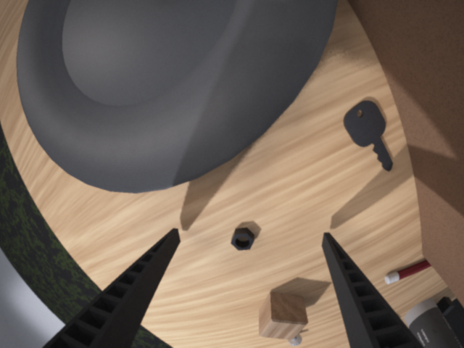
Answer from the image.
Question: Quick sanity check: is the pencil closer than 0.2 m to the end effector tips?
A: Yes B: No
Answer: A: Yes

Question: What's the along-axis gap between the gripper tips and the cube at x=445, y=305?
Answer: 0.007 m

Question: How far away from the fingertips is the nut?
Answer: 0.011 m

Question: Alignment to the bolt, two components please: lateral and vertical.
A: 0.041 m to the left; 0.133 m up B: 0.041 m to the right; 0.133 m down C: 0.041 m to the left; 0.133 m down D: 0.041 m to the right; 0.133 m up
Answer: B: 0.041 m to the right; 0.133 m down

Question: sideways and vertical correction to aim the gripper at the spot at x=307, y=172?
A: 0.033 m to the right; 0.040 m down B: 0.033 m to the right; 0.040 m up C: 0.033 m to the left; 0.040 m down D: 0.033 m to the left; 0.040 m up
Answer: B: 0.033 m to the right; 0.040 m up

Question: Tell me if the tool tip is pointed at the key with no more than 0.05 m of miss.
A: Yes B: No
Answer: B: No

